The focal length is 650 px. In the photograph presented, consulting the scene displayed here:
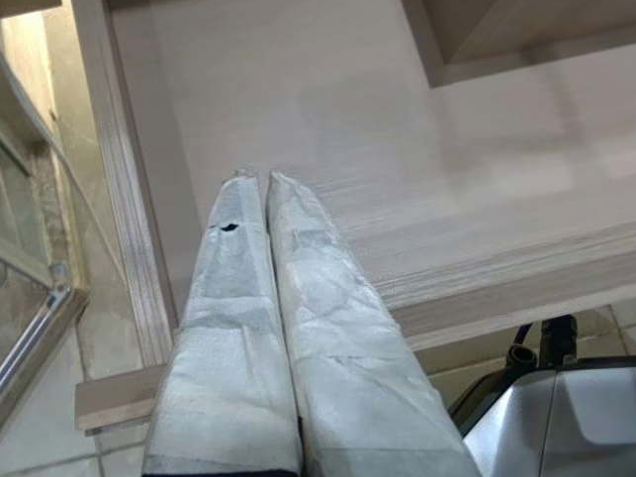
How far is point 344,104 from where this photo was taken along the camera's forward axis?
1.630 ft

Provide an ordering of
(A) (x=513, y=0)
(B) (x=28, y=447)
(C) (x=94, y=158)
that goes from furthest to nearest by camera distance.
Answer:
(C) (x=94, y=158) > (B) (x=28, y=447) > (A) (x=513, y=0)

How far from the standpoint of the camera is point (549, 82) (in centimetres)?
53.2

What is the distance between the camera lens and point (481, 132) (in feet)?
1.678

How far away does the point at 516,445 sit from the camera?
476mm

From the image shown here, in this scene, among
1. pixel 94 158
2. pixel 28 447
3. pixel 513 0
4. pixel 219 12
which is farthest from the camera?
pixel 94 158

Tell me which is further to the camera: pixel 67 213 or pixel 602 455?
pixel 67 213

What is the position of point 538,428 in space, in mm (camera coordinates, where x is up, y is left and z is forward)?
(-132, -149, 482)

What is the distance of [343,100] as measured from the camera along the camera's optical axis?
498 mm

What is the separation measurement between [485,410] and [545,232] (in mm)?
135

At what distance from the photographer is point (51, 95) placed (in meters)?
0.722

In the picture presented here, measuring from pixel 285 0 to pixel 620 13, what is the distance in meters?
0.252

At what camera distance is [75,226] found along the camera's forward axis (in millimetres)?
676

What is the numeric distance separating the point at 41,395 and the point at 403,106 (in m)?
0.456

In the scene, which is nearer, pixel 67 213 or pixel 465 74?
pixel 465 74

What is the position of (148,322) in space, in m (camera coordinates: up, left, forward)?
(-0.041, 0.083, 0.302)

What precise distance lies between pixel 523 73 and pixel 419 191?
13.2 cm

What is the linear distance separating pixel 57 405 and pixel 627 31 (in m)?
0.617

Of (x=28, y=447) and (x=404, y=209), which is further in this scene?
(x=28, y=447)

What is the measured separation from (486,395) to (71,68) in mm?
577

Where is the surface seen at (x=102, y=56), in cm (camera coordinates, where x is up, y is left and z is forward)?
(10.1, 12.1, 34.2)

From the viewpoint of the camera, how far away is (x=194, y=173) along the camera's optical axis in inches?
18.15

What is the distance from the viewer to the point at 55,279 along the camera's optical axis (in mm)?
625
